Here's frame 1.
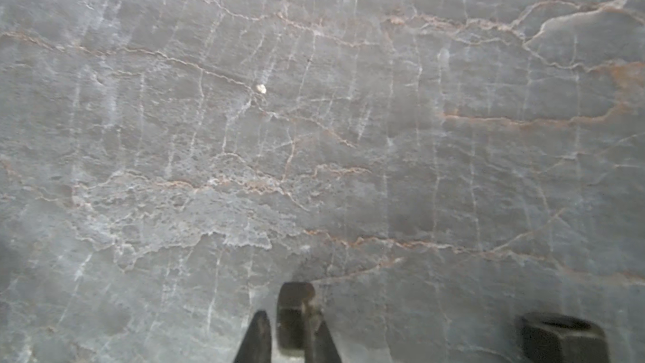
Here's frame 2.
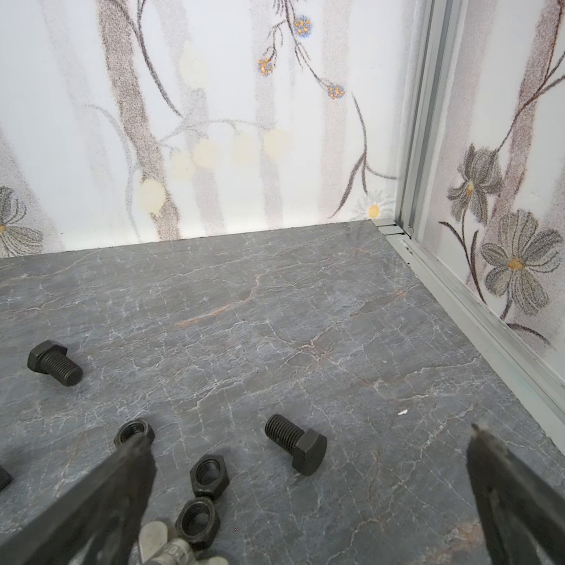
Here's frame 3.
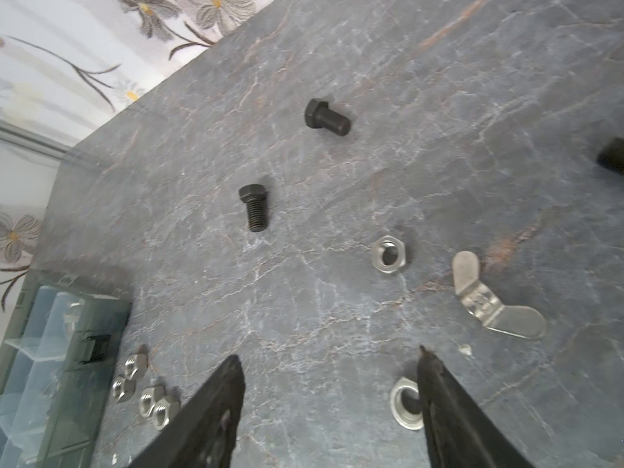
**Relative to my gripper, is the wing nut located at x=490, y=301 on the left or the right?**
right

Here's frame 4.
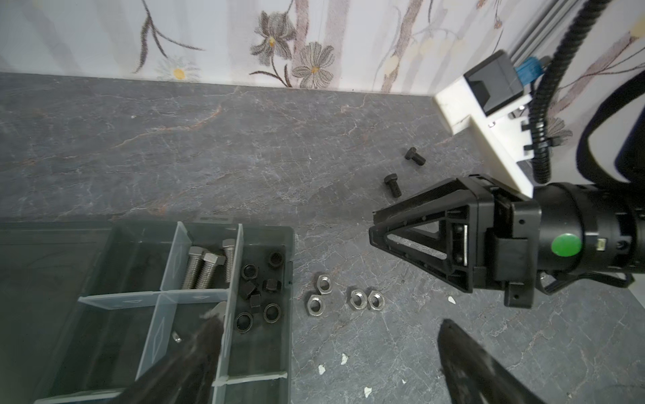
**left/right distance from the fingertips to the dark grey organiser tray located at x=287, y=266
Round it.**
5 cm to the left

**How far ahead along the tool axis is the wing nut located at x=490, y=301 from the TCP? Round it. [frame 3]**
approx. 5 cm

